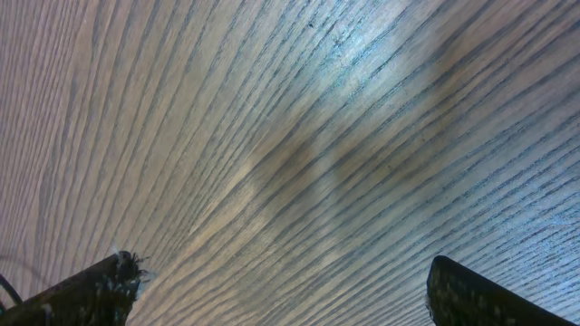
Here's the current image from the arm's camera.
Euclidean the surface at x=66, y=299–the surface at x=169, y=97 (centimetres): 12
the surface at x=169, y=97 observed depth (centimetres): 16
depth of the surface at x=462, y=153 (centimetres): 12
